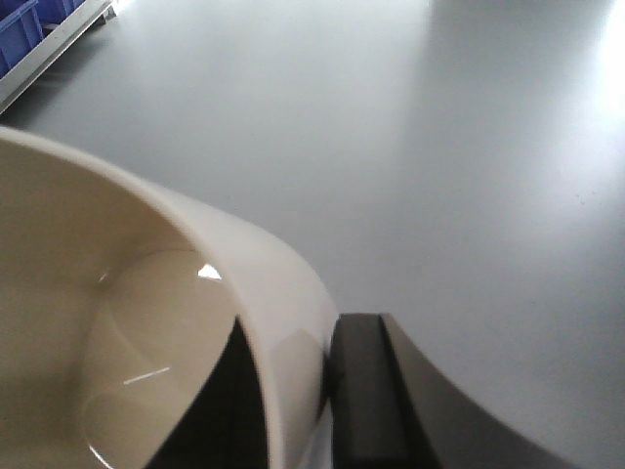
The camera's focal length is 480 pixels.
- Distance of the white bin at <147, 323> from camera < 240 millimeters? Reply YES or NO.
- YES
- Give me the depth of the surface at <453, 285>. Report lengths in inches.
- It's 48.9 inches away.
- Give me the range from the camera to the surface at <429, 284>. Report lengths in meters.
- The depth is 1.250 meters.
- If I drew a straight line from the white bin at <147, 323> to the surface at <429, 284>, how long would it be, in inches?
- Looks like 45.3 inches.
